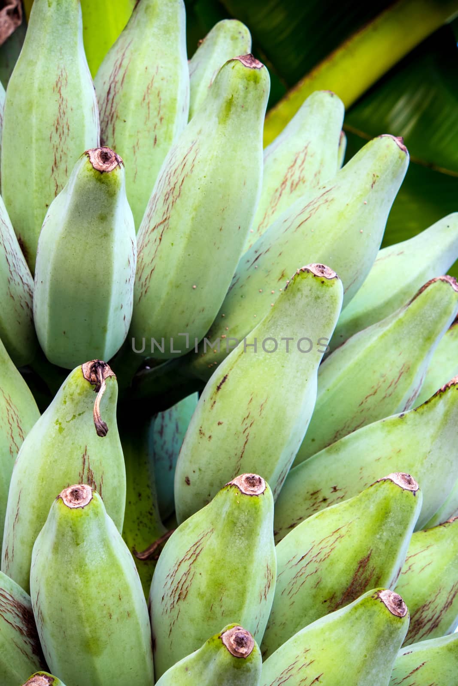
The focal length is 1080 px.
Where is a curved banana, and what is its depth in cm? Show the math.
Position in the image: (107, 259)
Edges: (71, 368), (99, 147)
Apparent size = √((99 - 71)² + (368 - 147)²) = 223 px
Actual size ≈ 8.7 cm
Depth = focal length · actual size / apparent size = 1080 · 8.7 / 223 = 42.1 cm
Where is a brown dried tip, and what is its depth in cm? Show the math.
Position in the image: (98, 380)
Edges: (95, 359), (101, 436)
Apparent size = √((101 - 95)² + (436 - 359)²) = 77 px
Actual size ≈ 2.8 cm
Depth = focal length · actual size / apparent size = 1080 · 2.8 / 77 = 39.3 cm
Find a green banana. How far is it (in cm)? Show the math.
Position in the image: (194, 209)
Edges: (155, 355), (250, 55)
Apparent size = √((250 - 155)² + (355 - 55)²) = 315 px
Actual size ≈ 13.1 cm
Depth = focal length · actual size / apparent size = 1080 · 13.1 / 315 = 44.9 cm
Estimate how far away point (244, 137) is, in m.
0.445
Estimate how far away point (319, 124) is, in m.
0.552
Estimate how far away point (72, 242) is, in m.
0.416
